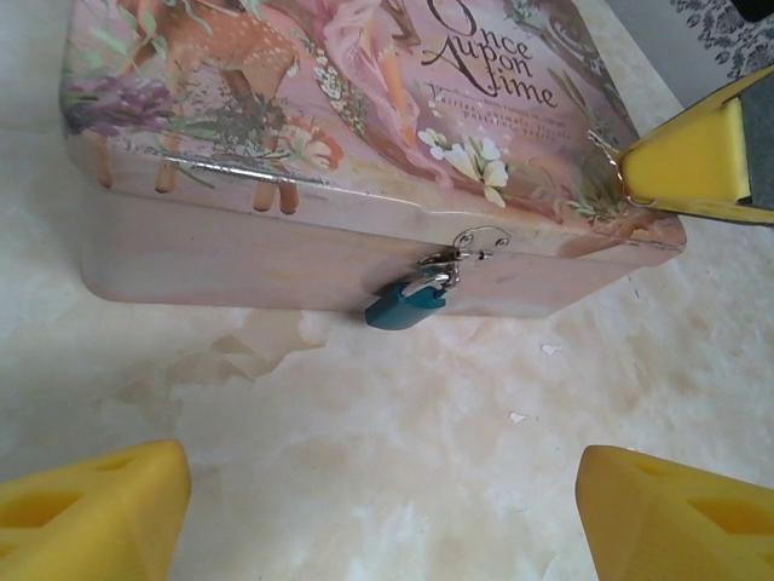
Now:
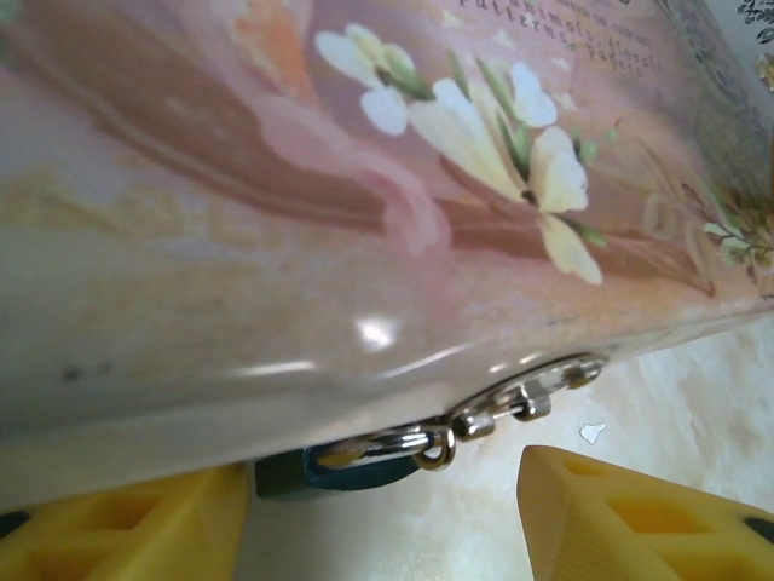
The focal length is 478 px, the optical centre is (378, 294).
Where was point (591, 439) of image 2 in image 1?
[549, 353]
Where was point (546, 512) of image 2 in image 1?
on the gripper
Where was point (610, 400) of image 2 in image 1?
[567, 334]
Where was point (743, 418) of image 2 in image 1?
[683, 372]
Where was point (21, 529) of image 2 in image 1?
on the gripper
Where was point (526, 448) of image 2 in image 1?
on the gripper
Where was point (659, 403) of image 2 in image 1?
[607, 346]
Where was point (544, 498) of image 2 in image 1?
on the gripper
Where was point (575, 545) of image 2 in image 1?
on the gripper
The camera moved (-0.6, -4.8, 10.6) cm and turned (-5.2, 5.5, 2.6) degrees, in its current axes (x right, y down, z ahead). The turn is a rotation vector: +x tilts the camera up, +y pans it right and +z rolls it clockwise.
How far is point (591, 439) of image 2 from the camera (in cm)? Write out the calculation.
Same point in image 1: (549, 353)
Lens distortion: small
Corrected for the turn = (549, 353) rotated by (5.2, -5.5, -2.6) degrees = (499, 302)
Shift in y = 302 - 439 = -137 px
Pixels from centre = 302 - 294 = 8 px
Depth = (focal length * move down - pixels from centre * move ahead) / shift = (478 * (-4.8) - 8 * 10.6) / (-137) = (-2294.4 - 84.8) / (-137) = -2379.2 / (-137) = 17.4 cm
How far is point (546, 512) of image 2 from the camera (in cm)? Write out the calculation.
Same point in image 1: it moves with the camera, so can't triangulate
Depth by eye ~ 8.1 cm
